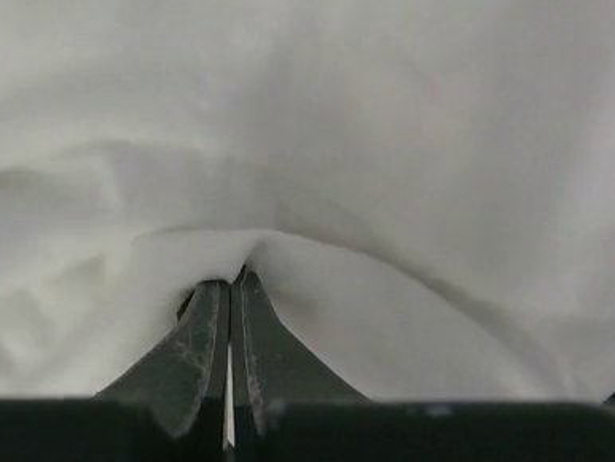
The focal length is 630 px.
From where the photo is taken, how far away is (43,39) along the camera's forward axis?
6.33 inches

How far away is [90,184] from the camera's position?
17.4cm

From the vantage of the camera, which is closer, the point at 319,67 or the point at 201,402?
the point at 201,402

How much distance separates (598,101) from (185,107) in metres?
0.118

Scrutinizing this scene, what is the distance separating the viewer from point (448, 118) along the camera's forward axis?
18.5 centimetres

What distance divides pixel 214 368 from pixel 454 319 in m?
0.127

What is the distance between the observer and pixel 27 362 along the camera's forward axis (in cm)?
18.8

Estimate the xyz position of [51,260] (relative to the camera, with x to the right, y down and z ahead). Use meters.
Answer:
(-0.076, 0.009, 0.179)

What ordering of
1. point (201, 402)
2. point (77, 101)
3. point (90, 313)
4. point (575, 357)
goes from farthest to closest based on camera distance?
point (575, 357) > point (90, 313) > point (77, 101) > point (201, 402)

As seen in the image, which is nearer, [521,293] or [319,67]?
[319,67]

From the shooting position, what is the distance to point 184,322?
4.28 inches

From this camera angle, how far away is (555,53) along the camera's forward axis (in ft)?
0.597

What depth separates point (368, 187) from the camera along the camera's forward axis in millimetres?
188

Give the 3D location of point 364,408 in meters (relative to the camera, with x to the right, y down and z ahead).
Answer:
(0.003, 0.010, 0.035)

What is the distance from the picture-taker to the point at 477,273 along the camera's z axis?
0.656 ft

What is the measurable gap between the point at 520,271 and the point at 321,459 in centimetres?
17.7

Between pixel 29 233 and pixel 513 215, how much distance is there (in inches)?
5.66

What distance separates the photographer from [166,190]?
177 millimetres

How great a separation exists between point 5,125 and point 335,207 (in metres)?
0.099

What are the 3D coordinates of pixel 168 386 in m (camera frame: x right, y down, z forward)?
(-0.018, 0.020, 0.082)

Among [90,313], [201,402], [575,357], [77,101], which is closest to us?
[201,402]

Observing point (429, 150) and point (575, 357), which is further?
point (575, 357)

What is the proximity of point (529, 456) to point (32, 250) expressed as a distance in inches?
6.64
